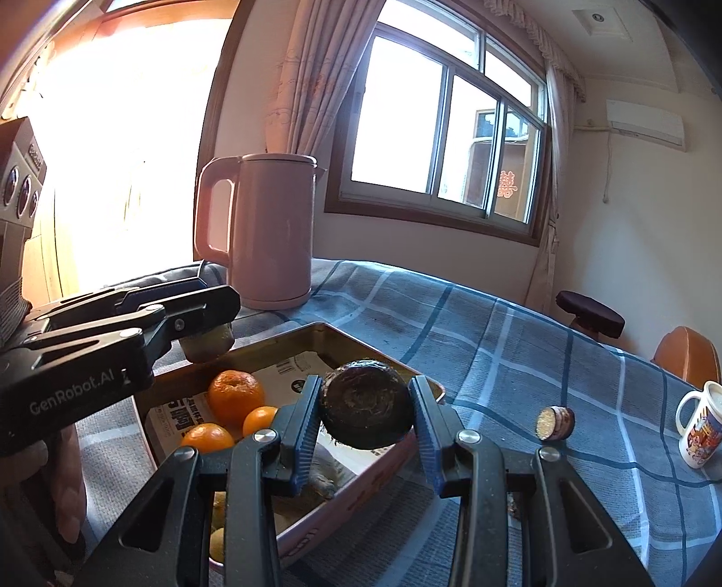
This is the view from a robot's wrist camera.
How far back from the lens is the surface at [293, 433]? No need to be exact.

8 cm

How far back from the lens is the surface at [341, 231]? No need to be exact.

120 cm

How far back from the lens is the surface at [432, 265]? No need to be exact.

152 cm

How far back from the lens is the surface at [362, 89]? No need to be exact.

95 cm

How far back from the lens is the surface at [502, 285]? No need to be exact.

192 cm

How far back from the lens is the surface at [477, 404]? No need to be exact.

25 cm

